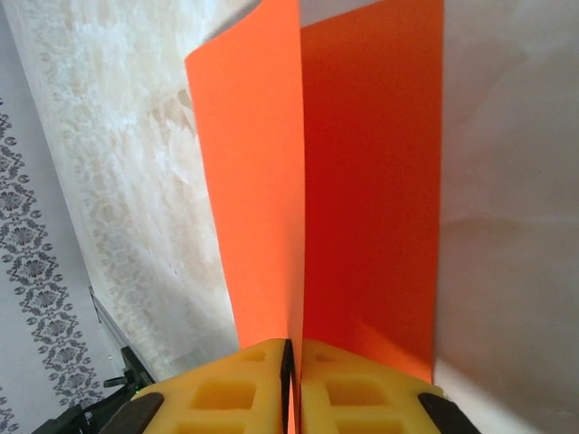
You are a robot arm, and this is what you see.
So how far away from us is the spot at (392,403) in this picture, in centimeters? Answer: The spot at (392,403) sits about 6.1 cm away.
Which is the more faraway one, the spot at (273,349) or the spot at (82,420)? Answer: My answer is the spot at (82,420).
Can you tell how far the spot at (235,93) is from the camera, in centimeters? Answer: I'd estimate 11.9 cm.
Tell me how far into the scene the spot at (220,67) sits, measured from the camera. I need it in centimeters. Answer: Approximately 12.2 cm.
